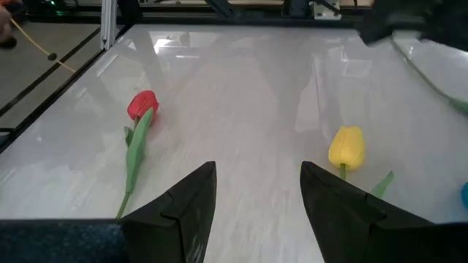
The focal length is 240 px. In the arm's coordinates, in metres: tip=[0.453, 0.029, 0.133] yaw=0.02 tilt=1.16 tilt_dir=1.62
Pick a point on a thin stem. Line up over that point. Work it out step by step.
Thin stem: pixel (127, 193)
Going straight down, the gripper lands at: (258, 262)
Offset right in the picture ≈ -0.134 m
Offset up in the picture ≈ 0.066 m
Picture right, in the arm's axes = (cos(yaw), sin(yaw)) = (cos(0.02), sin(0.02)) = (1.000, 0.020)
Picture up, in the arm's axes = (-sin(yaw), cos(yaw)) = (-0.020, 1.000)
Move = offset right * picture right + offset up * picture up = -0.134 * (1.000, 0.020) + 0.066 * (-0.020, 1.000) = (-0.135, 0.063) m
Target = tip + move = (0.453, 0.029) + (-0.135, 0.063) = (0.318, 0.092) m
Length of the move = sqrt((-0.135)^2 + 0.063^2) = 0.149 m
Lined up before the move (within 0.02 m)? 0.149 >= 0.02, so no
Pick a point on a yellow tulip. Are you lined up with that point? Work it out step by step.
Yellow tulip: pixel (346, 150)
Going straight down, the gripper lands at: (258, 262)
Offset right in the picture ≈ 0.094 m
Offset up in the picture ≈ 0.090 m
Picture right, in the arm's axes = (cos(yaw), sin(yaw)) = (cos(0.02), sin(0.02)) = (1.000, 0.020)
Picture up, in the arm's axes = (-sin(yaw), cos(yaw)) = (-0.020, 1.000)
Move = offset right * picture right + offset up * picture up = 0.094 * (1.000, 0.020) + 0.090 * (-0.020, 1.000) = (0.092, 0.092) m
Target = tip + move = (0.453, 0.029) + (0.092, 0.092) = (0.545, 0.121) m
Length of the move = sqrt(0.092^2 + 0.092^2) = 0.130 m
Lined up (within 0.02 m)? 0.130 >= 0.02, so no
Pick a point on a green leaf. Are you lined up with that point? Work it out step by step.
Green leaf: pixel (135, 152)
Going straight down, the gripper lands at: (258, 262)
Offset right in the picture ≈ -0.133 m
Offset up in the picture ≈ 0.110 m
Picture right, in the arm's axes = (cos(yaw), sin(yaw)) = (cos(0.02), sin(0.02)) = (1.000, 0.020)
Picture up, in the arm's axes = (-sin(yaw), cos(yaw)) = (-0.020, 1.000)
Move = offset right * picture right + offset up * picture up = -0.133 * (1.000, 0.020) + 0.110 * (-0.020, 1.000) = (-0.135, 0.107) m
Target = tip + move = (0.453, 0.029) + (-0.135, 0.107) = (0.318, 0.136) m
Length of the move = sqrt((-0.135)^2 + 0.107^2) = 0.172 m
Lined up (within 0.02 m)? 0.172 >= 0.02, so no
